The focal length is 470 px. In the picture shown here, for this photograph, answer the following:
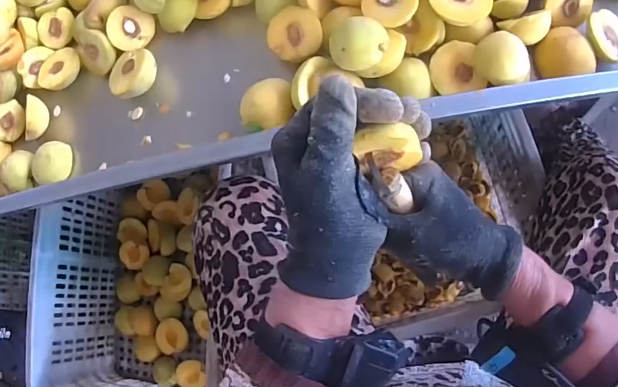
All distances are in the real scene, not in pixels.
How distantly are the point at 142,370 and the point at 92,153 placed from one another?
1.664ft

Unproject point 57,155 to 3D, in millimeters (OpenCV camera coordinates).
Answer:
(-323, -51, 537)

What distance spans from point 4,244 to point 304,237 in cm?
91.6

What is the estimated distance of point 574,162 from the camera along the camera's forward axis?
49.2 cm

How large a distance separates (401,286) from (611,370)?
1.751 ft

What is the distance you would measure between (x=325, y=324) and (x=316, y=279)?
0.035 m

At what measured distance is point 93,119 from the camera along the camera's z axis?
1.932ft

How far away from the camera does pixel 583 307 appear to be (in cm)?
29.1

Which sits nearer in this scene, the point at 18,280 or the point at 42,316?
the point at 42,316

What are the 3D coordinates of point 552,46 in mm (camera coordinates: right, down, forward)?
(266, -159, 438)

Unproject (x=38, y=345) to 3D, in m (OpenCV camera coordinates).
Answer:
(-0.453, 0.256, 0.661)

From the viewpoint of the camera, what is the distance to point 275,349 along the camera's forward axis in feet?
0.991

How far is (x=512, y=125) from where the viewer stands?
0.593 metres

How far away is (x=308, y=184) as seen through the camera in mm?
284

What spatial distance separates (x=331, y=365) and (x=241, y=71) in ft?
1.169

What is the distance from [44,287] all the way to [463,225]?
0.678 meters

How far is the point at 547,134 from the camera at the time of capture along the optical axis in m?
0.622

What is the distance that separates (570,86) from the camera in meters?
0.404

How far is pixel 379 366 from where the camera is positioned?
0.960ft
